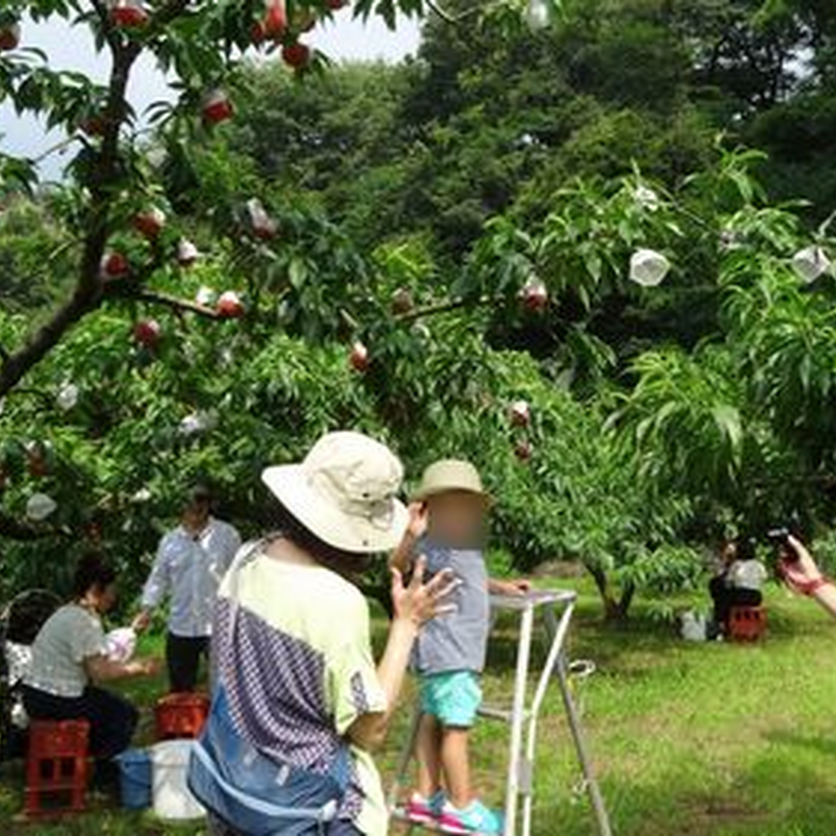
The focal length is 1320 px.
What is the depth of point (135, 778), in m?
6.125
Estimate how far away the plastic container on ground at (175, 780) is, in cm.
587.5
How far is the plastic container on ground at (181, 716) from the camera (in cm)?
673.0
